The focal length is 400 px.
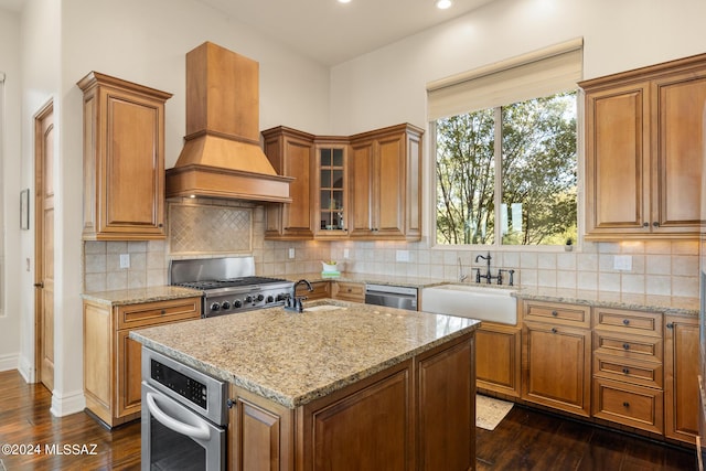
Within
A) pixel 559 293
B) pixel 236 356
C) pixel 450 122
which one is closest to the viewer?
pixel 236 356

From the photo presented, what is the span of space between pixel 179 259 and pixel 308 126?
7.82ft

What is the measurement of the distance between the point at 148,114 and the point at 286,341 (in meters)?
2.45

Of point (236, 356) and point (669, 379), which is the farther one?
point (669, 379)

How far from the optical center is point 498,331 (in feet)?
10.6

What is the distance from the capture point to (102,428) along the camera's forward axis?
9.16ft

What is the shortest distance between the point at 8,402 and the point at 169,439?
270 centimetres

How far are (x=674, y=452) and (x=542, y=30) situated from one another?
346cm

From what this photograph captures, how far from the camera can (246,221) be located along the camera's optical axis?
4.32 m

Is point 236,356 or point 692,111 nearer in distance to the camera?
point 236,356

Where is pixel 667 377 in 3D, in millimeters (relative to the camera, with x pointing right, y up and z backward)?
(1993, -900, -2508)

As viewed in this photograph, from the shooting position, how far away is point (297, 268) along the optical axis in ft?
16.0

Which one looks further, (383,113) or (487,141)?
(383,113)

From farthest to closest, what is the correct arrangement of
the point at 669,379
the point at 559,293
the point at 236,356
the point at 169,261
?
the point at 169,261 → the point at 559,293 → the point at 669,379 → the point at 236,356

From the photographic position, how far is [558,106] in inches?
143

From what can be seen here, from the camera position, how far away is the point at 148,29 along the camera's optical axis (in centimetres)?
358

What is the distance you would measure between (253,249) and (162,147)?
59.4 inches

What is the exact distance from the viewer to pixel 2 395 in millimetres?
3354

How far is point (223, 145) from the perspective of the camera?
3537mm

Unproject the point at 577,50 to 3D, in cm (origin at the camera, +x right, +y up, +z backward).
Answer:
(197, 162, -347)

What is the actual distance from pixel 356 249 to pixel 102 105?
10.0 ft

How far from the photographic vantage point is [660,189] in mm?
2732

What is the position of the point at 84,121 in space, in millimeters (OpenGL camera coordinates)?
(-2129, 900, -3141)
